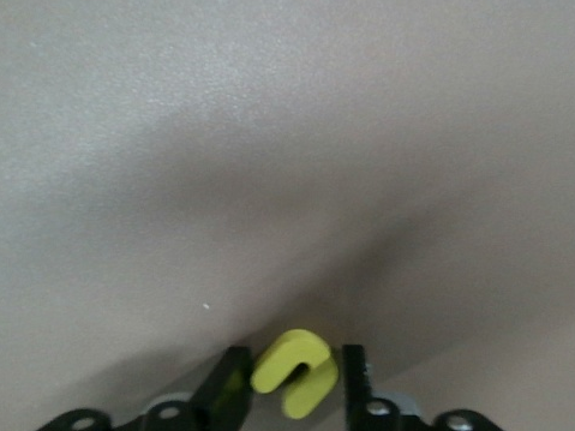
Given 100 millimeters, is the surface at [226, 71] nearer the camera than that?
no
What's the distance from my viewpoint to the surface at [101, 58]? A rough figure will do. Tell me briefly.
Approximately 138 millimeters.
Depth to the surface at [351, 340], please. A rough figure will do. Tell me briefly.
That's 159 millimeters.
What depth would a depth sensor at the camera report for the surface at [276, 7]? A rough figure will do. Tell me briefly.
Close to 140 millimeters.
I'd like the distance from the camera to the surface at [59, 295]. A rough figure will do. Tell me briefly.
About 148 millimeters.
What's the distance from my viewpoint to the surface at [193, 25]? A rough figure will do. Tell me briefly.
The surface at [193, 25] sits about 139 millimeters away.
